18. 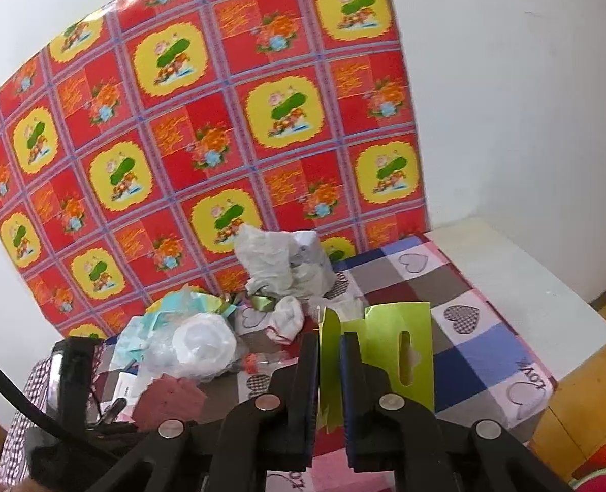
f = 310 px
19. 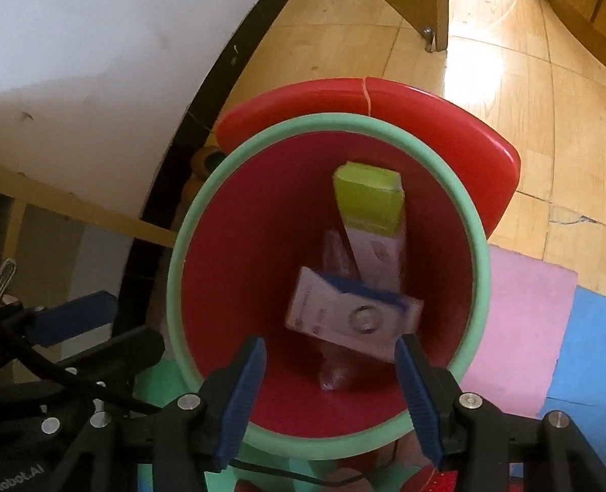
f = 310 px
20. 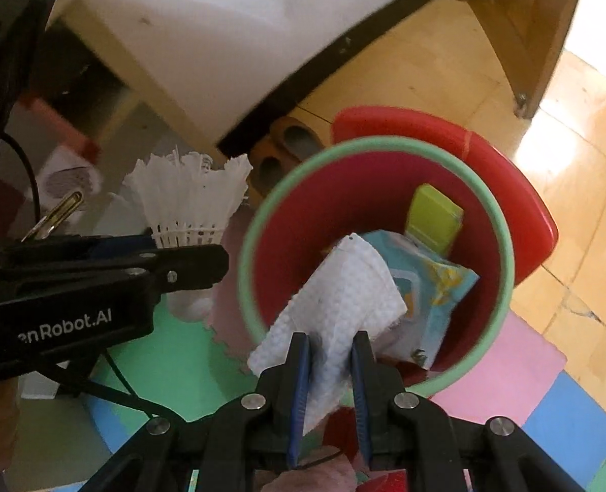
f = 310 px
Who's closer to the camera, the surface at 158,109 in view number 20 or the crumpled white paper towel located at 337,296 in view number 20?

The crumpled white paper towel located at 337,296 in view number 20.

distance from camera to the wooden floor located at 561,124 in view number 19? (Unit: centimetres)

57.1 centimeters.

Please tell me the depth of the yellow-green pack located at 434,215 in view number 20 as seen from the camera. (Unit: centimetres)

28.9 centimeters.

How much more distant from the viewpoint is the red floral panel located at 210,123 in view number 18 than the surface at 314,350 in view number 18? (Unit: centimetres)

34.4 centimeters.

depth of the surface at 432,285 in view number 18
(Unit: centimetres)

46.0 centimeters.

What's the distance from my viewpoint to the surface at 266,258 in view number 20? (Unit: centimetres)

31.3 centimeters.

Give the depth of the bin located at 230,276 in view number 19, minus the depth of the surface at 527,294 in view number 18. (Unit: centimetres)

-5.9 centimeters.

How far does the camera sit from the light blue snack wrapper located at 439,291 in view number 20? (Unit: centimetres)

28.2 centimeters.

